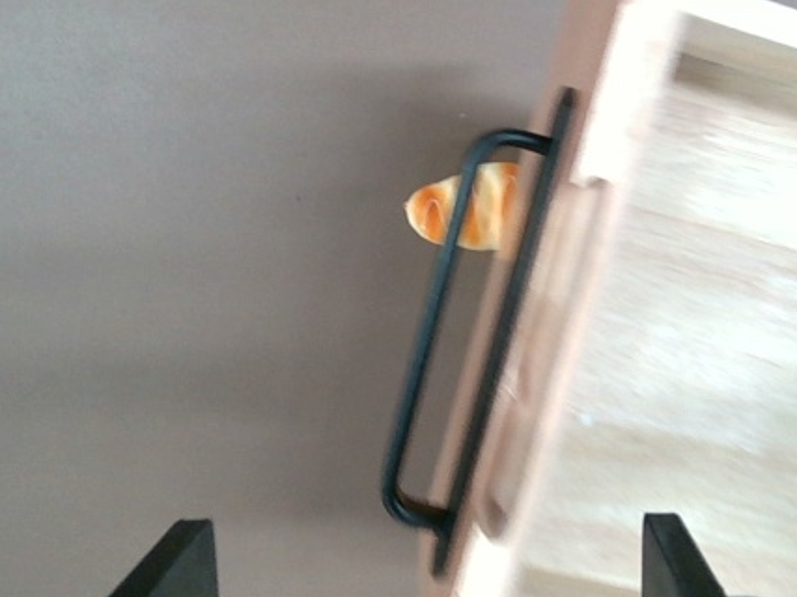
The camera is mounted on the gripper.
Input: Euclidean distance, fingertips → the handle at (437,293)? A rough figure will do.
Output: Distance from the claw tips to the handle at (437,293) is estimated at 0.15m.
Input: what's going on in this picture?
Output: a gripper's view looks down on a pale wooden drawer with a black handle, and a small orange and cream bread-like item is partly hidden beside it on a grey surface.
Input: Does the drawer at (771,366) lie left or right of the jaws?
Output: Aligning the TCP with the drawer at (771,366) requires a shift to the right.
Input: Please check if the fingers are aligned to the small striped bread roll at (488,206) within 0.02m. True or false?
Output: false
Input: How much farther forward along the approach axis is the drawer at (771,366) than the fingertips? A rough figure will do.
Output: Only counting the approach direction, the drawer at (771,366) is forward of the fingertip plane by 0.20m.
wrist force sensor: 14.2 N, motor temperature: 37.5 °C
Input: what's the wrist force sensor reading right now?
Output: the wrist force sensor reads 14.2 N.
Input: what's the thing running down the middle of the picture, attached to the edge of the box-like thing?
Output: a black handle
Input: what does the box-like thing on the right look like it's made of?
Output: it looks like it's made of light-coloured wood.
